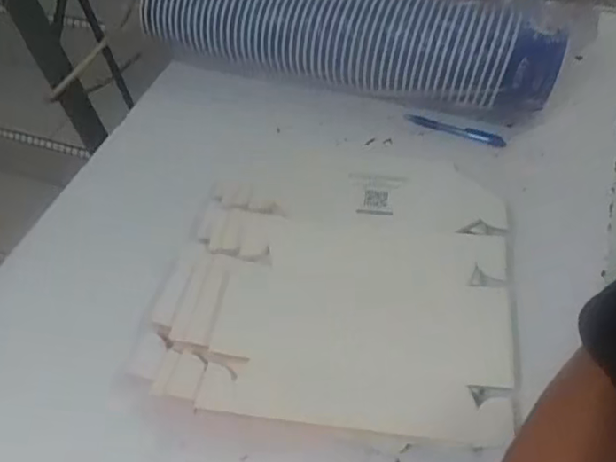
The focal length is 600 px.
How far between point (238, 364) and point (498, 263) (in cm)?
29.0

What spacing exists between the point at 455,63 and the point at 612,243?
11.98 inches

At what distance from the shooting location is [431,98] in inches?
32.22

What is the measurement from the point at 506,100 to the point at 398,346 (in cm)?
36.9

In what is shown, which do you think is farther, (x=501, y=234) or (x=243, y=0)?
(x=243, y=0)

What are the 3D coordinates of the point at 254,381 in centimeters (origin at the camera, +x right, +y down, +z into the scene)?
(-5.1, 14.5, 58.7)

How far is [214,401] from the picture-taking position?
0.571 metres

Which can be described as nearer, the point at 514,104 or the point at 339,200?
the point at 339,200

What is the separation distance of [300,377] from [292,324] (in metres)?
0.055

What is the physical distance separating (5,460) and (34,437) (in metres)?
0.031

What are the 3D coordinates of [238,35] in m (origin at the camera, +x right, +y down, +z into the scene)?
(-0.108, -0.306, 0.937)

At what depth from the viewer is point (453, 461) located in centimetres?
55.0

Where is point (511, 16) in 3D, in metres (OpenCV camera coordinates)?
(0.276, -0.290, 0.799)

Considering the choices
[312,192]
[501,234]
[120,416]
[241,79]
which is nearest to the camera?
[120,416]

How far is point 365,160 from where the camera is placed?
30.40 inches

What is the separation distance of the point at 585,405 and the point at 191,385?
34.7cm

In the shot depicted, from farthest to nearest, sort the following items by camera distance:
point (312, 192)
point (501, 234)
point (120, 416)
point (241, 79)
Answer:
point (241, 79) → point (312, 192) → point (501, 234) → point (120, 416)

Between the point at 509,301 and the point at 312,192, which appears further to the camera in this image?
the point at 312,192

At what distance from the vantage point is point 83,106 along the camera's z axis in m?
0.901

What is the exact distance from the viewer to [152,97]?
798mm

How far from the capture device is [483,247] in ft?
2.135

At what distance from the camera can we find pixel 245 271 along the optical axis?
65.7 cm

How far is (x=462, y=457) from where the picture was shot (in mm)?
550
